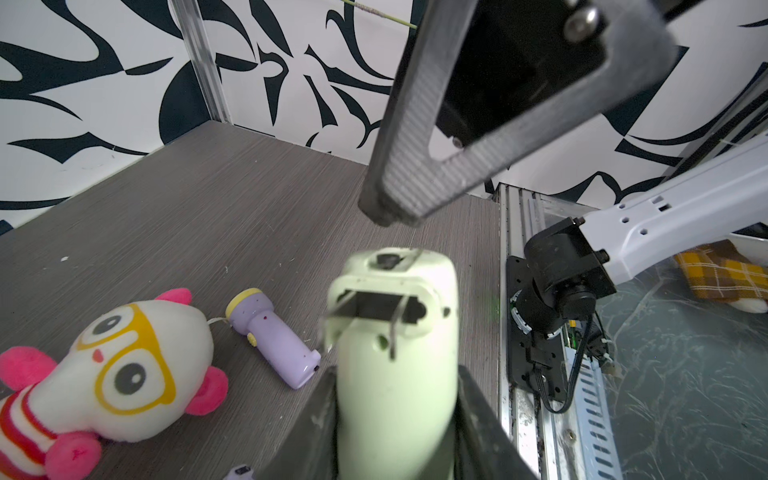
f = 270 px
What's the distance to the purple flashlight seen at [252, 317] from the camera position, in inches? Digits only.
12.2
